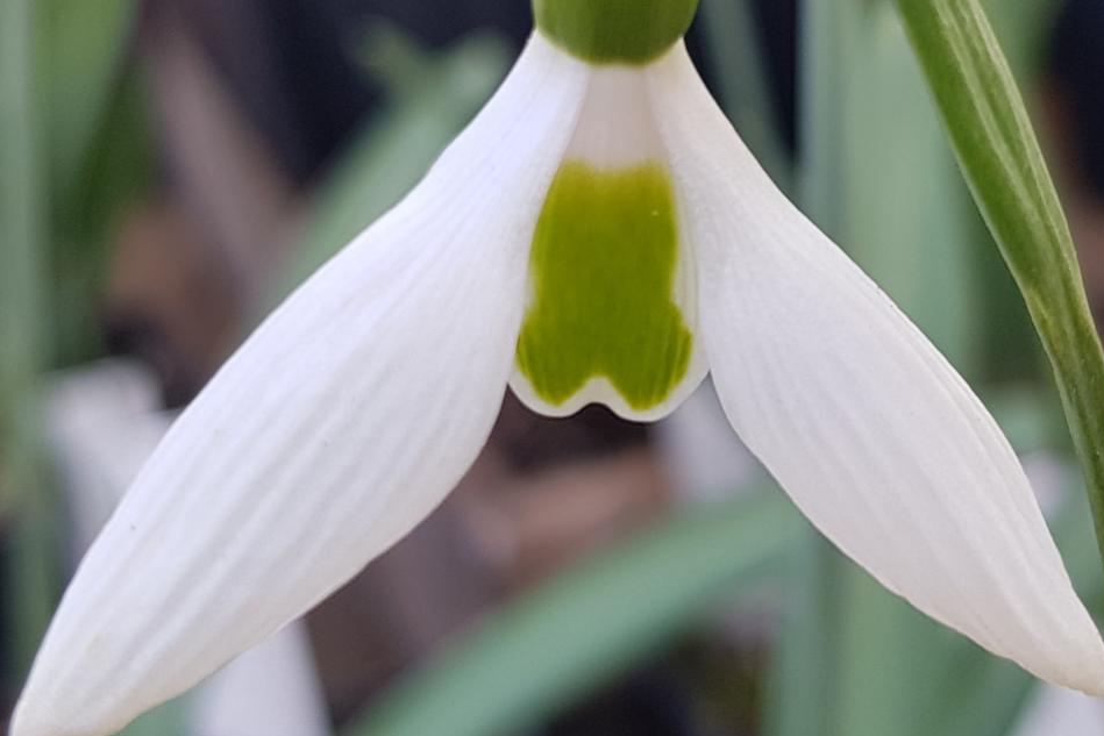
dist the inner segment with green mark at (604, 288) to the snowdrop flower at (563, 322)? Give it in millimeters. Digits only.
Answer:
2
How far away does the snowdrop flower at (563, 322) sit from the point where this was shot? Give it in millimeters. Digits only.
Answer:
82
